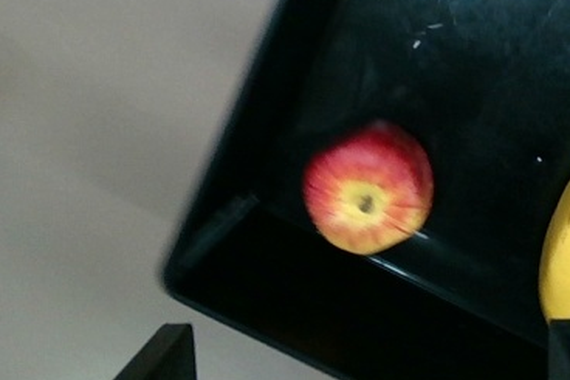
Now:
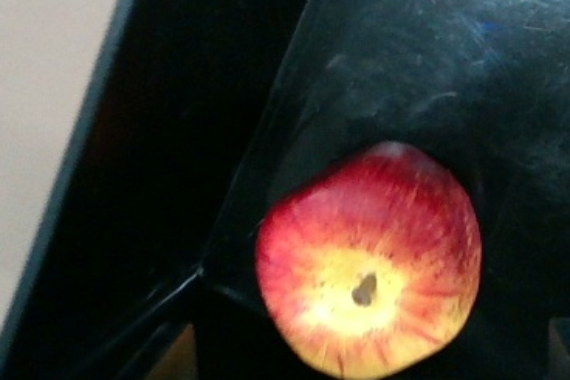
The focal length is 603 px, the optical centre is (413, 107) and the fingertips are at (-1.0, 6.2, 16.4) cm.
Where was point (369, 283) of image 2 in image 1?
[368, 200]
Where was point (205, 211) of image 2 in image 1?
[262, 160]
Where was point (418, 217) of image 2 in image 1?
[396, 164]
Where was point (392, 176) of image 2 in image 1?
[382, 142]
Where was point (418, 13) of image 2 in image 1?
[398, 40]
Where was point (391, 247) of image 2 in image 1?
[381, 180]
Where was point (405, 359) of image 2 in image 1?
[388, 241]
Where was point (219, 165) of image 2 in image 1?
[272, 132]
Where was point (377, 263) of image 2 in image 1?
[373, 189]
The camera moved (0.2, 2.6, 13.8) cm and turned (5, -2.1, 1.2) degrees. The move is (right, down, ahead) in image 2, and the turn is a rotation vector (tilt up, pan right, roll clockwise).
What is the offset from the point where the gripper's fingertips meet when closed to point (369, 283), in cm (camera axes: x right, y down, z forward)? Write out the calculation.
In image 1: (368, 200)
Lens distortion: small
Corrected for the turn = (368, 200) rotated by (-5, 2.1, -1.2) degrees = (392, 255)
Disparity in y = 255 - 283 = -28 px
Pixels from centre = 255 - 107 = 148 px
Depth = (focal length · move down - pixels from centre · move ahead) / disparity = (603 · 2.6 - 148 · 13.8) / (-28) = (1567.8 - 2042.4) / (-28) = -474.6 / (-28) = 16.9 cm
Right of the camera = (x - centre x) · depth / focal length = (369 - 413) · 16.9 / 603 = -1.2 cm
Down from the camera = (y - centre y) · depth / focal length = (283 - 107) · 16.9 / 603 = 4.9 cm
From the fingertips = (right, down, depth) - fingertips = (-1.2, 4.9, 16.9) - (-1.0, 6.2, 16.4) = (-0.2, -1.3, 0.5) cm
Between the fingers? maybe
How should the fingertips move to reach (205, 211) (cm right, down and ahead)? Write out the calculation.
In image 1: (262, 160)
Lens distortion: small
Corrected for the turn = (262, 160) rotated by (-5, 2.1, -1.2) degrees = (285, 216)
Disparity in x = 285 - 205 = 80 px
Pixels from centre = 285 - 413 = -128 px
Depth = (focal length · move right - pixels from centre · move ahead) / disparity = (603 · 0.2 - (-128) · 13.8) / 80 = (120.6 - (-1766.4)) / 80 = 1887 / 80 = 23.6 cm
Right of the camera = (x - centre x) · depth / focal length = (205 - 413) · 23.6 / 603 = -8.1 cm
Down from the camera = (y - centre y) · depth / focal length = (211 - 107) · 23.6 / 603 = 4.1 cm
From the fingertips = (right, down, depth) - fingertips = (-8.1, 4.1, 23.6) - (-1.0, 6.2, 16.4) = (-7.1, -2.1, 7.2) cm
Between the fingers? no
